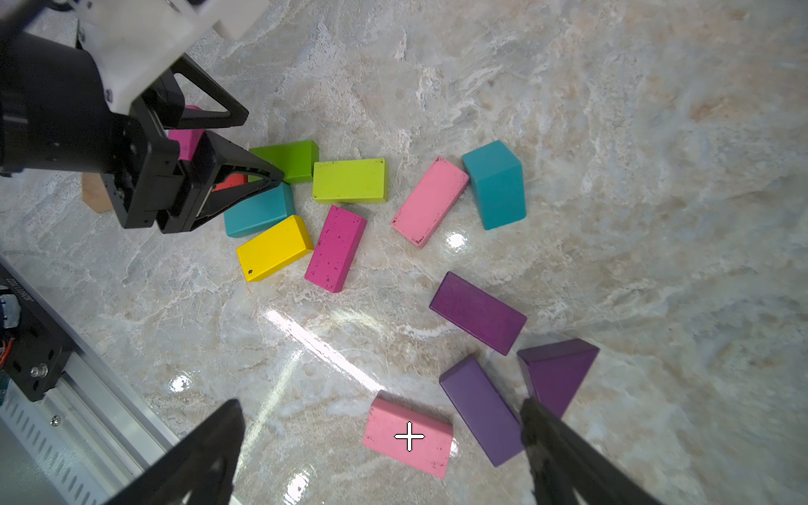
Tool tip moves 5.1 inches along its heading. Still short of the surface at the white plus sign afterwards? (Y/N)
N.

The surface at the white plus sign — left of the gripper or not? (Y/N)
N.

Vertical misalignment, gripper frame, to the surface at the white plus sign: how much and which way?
Estimate: 4.3 inches down.

